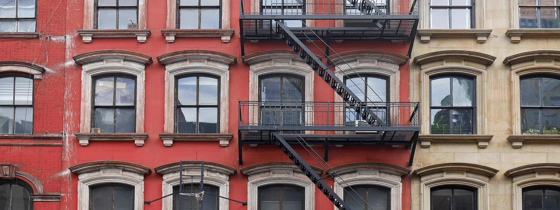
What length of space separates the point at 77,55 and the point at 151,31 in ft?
6.36

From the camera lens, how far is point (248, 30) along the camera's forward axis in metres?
15.2

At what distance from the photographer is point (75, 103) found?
51.0 ft

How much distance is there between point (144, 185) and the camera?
15.2 metres

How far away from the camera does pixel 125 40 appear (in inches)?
621

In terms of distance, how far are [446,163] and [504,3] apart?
4.47 meters

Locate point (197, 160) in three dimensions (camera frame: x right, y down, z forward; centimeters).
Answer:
(-203, 138, 1512)

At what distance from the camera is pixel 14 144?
50.6 ft

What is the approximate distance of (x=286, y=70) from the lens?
1543 cm

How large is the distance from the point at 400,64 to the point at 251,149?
4.31 meters

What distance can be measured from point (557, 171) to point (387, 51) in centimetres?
504

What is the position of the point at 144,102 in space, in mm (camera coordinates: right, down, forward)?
(-3417, -55, 15461)

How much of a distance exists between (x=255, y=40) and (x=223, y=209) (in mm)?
4314

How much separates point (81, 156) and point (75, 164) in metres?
0.25

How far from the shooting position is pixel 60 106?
15.5m

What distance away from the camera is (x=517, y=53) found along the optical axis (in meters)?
15.4

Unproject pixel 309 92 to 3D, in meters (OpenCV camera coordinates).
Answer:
(0.73, -0.32, 15.35)

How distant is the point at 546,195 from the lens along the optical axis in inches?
596
